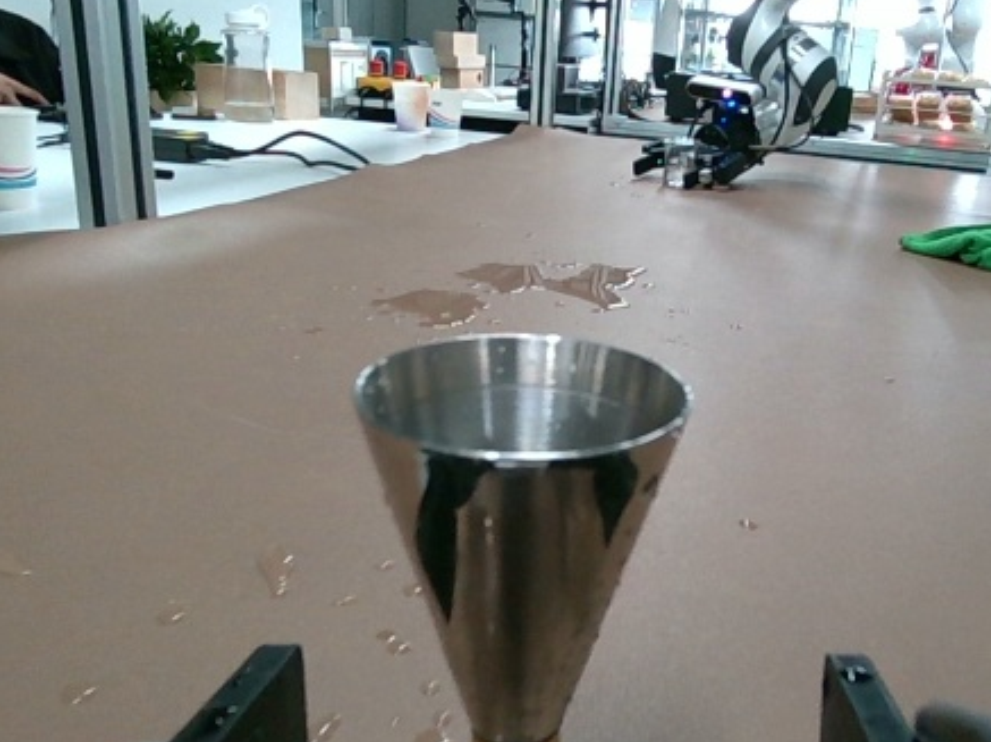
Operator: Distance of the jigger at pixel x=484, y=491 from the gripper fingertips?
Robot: 7.5 centimetres
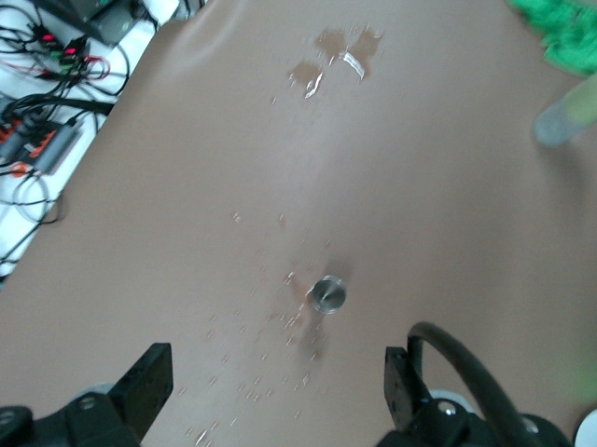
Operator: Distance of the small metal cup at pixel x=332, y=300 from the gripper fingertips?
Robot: 35.5 centimetres
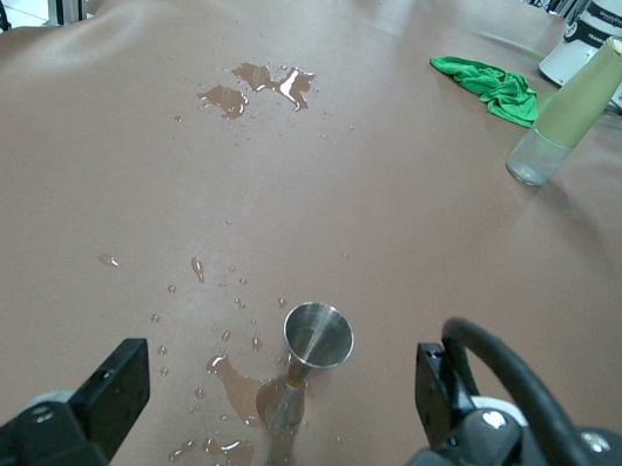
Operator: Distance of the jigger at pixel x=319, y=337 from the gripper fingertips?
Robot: 16.2 centimetres
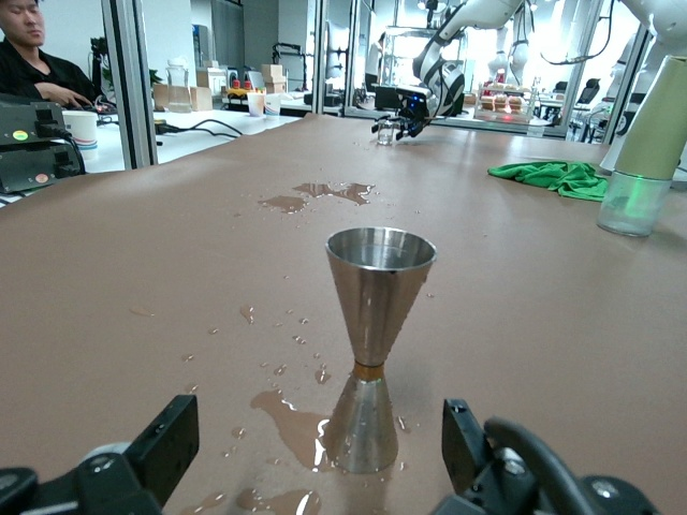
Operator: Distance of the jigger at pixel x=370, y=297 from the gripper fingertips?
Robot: 5.2 centimetres
